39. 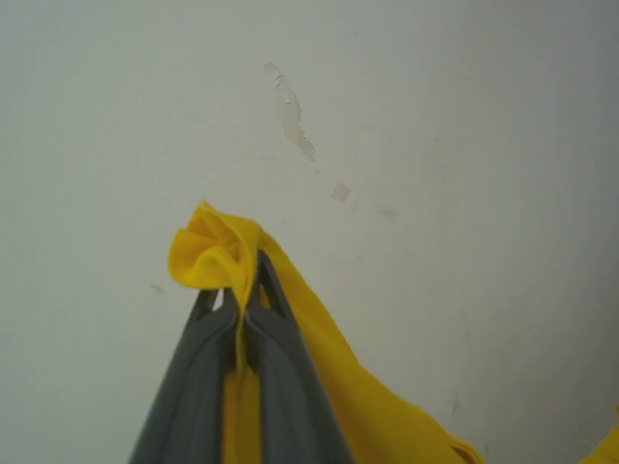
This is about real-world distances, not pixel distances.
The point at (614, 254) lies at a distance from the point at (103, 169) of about 48.0 centimeters.
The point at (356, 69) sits 32.3 centimeters from the camera.
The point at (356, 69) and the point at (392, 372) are 28.4 centimeters apart.
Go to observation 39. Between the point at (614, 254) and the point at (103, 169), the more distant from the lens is the point at (614, 254).
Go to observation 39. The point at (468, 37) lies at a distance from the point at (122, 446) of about 48.6 centimeters.
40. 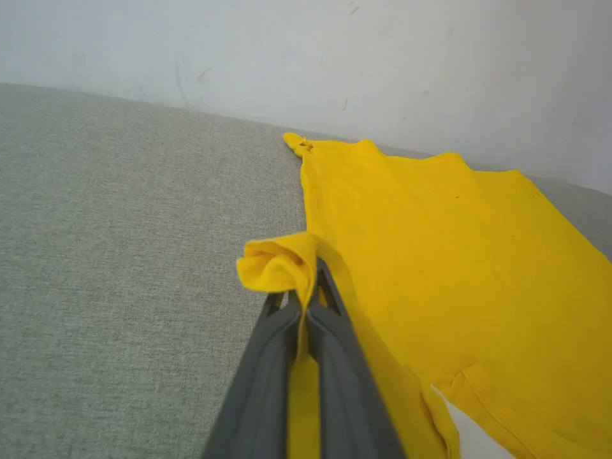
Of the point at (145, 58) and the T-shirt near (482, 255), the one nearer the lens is the T-shirt near (482, 255).
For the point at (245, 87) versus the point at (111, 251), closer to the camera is the point at (111, 251).
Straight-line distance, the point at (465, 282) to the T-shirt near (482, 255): 4.7 centimeters.
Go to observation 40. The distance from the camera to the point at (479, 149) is 59.2 centimeters.
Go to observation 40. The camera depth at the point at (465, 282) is 25.6 centimeters.
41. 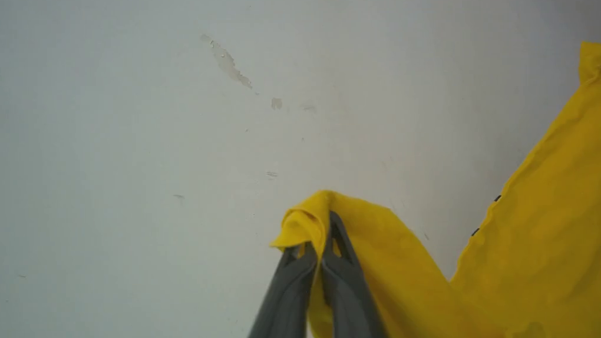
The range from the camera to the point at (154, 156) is 37.8 centimeters.
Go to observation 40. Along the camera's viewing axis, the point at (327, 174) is 31.9 centimeters out.
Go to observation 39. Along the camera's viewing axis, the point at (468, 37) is 32.6 centimeters out.
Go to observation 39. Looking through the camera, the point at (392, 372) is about 38.7 centimeters away.
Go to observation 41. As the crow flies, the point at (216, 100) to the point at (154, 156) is 10.4 centimeters.
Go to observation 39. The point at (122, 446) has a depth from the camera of 35.2 centimeters.
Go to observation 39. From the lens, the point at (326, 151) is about 33.3 centimeters away.
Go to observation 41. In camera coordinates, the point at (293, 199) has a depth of 41.7 centimeters.
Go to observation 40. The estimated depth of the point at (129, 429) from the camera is 15.3 centimeters.
